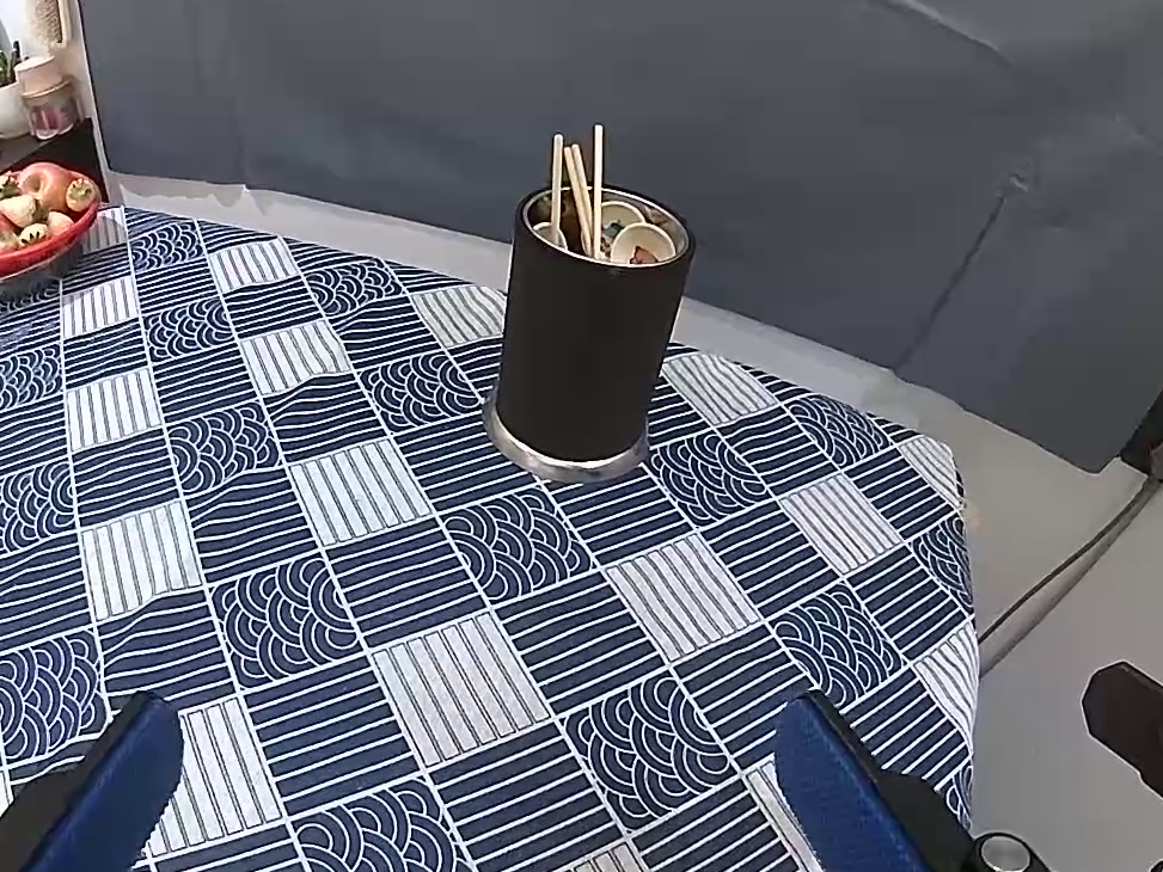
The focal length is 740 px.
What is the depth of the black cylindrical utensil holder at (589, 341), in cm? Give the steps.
Physical size ≈ 9.8 cm
Edge pixels: (505, 322), (666, 345)
Size in pixels = √((666 − 505)² + (345 − 322)²) = 163 px
Depth = focal length × physical size / size in pixels = 740 × 9.8 / 163 = 44.5 cm
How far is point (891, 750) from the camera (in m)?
0.33
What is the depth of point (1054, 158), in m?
0.41
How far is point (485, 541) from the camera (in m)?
0.45
